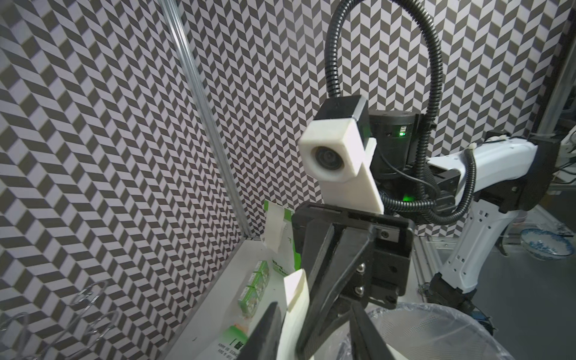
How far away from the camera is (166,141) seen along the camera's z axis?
0.566m

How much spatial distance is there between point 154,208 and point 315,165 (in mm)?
579

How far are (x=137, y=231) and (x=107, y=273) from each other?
0.096m

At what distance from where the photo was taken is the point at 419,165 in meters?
0.214

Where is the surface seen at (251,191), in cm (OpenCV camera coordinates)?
(-21.9, -0.6, 82.4)

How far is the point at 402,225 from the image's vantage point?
0.506 ft

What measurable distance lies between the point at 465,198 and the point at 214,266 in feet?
2.544

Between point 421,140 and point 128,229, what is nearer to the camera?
point 421,140

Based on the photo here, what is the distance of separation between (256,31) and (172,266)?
0.679 meters

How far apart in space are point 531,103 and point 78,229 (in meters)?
1.084

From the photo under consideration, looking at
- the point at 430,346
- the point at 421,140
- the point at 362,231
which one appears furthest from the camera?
the point at 430,346

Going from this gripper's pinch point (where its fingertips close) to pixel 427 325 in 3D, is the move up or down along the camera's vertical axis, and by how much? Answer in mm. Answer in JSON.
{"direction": "down", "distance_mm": 141}

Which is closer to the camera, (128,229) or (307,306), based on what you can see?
(307,306)

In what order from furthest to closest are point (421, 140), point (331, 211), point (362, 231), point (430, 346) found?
point (430, 346) > point (421, 140) > point (331, 211) > point (362, 231)

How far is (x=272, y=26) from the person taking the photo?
0.558m

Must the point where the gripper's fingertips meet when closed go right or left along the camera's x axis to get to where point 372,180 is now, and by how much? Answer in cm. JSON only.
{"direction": "right", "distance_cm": 4.8}

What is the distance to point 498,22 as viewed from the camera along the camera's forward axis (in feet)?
1.529

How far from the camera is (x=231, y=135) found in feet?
2.381

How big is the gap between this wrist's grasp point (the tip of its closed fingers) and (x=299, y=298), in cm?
1.4

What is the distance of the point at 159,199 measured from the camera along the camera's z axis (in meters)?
0.549

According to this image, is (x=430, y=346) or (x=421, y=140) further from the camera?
(x=430, y=346)

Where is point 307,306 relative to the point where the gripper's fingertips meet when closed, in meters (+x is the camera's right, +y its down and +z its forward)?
(0.001, 0.011, 0.023)

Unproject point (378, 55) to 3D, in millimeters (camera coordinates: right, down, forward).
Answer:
(197, -353, 547)

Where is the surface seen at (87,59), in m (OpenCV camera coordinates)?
(-0.437, -0.250, 0.404)

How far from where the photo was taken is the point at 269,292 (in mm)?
657

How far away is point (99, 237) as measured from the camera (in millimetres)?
429

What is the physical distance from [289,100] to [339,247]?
0.589 metres
